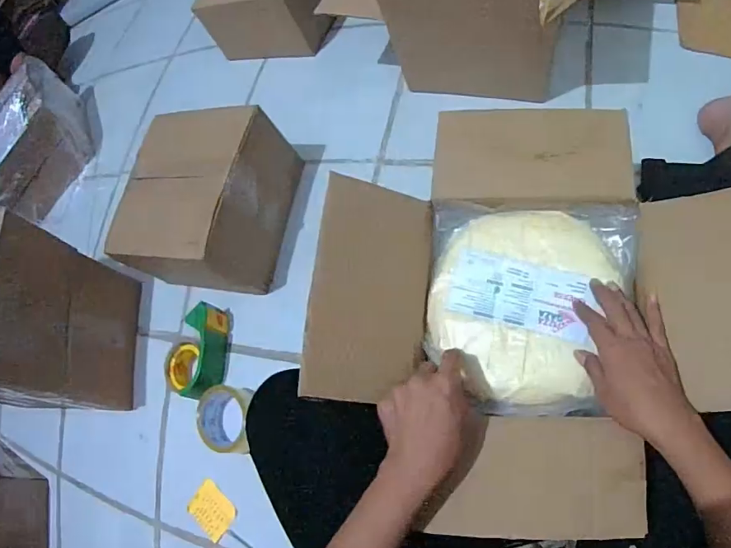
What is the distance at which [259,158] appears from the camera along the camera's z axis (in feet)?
2.323

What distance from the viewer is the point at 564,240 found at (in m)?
0.489

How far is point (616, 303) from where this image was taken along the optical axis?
0.427 metres

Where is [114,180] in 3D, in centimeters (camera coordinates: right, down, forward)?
(-53.4, -19.0, 95.1)

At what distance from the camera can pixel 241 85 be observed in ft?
3.034

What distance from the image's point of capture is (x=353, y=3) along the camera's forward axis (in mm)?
672

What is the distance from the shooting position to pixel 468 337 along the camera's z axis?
0.488m

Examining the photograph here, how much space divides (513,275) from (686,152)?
36.7cm

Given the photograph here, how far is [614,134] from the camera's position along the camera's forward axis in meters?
0.493

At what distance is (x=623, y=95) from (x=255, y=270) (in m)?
0.618

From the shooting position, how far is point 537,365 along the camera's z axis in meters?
0.459

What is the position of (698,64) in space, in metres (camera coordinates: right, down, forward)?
(0.523, -0.366, 0.660)

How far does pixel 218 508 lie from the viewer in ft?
2.218

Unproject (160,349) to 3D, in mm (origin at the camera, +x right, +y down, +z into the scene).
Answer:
(-351, 117, 798)
